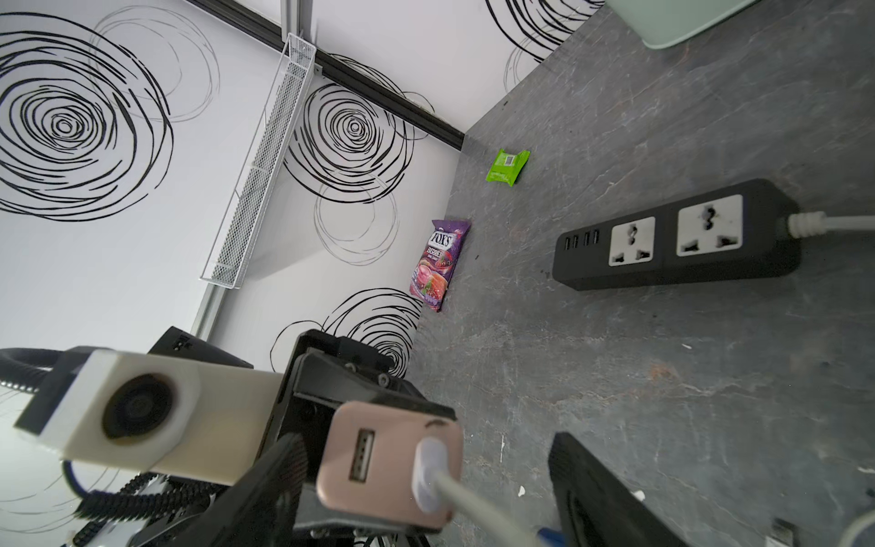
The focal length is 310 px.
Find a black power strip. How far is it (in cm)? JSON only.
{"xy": [715, 236], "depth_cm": 19.4}
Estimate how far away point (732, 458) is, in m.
0.181
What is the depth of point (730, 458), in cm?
18.1
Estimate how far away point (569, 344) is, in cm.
30.5
